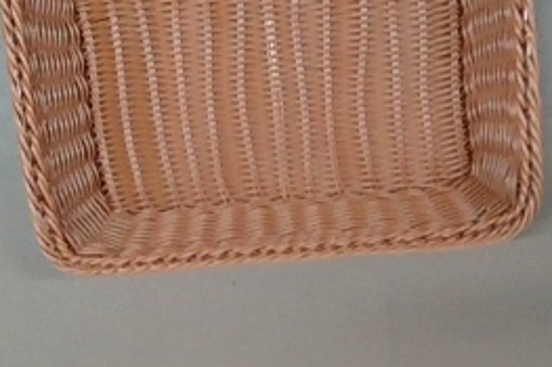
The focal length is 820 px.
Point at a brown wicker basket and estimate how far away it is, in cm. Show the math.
Location: (261, 70)
Edges: (12, 95), (535, 47)
Size in the image = sqrt((535 - 12)**2 + (95 - 47)**2) = 525 px
Real size ~ 34.5 cm
Distance from the camera = focal length * real size / size in the image = 820 * 34.5 / 525 = 53.9 cm
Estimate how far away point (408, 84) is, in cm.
58.9
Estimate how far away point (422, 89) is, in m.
0.59
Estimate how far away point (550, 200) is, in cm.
60.6
